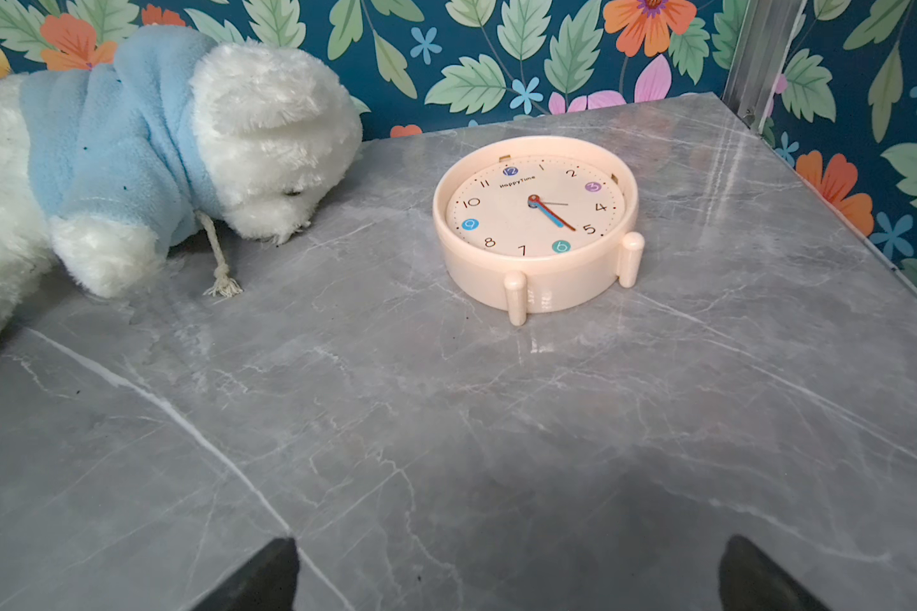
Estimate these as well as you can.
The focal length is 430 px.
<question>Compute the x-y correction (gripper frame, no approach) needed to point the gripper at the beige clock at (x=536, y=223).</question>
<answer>right: 2.1 centimetres / up: 2.2 centimetres</answer>
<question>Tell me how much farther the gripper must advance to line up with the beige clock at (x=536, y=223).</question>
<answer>about 18.2 centimetres</answer>
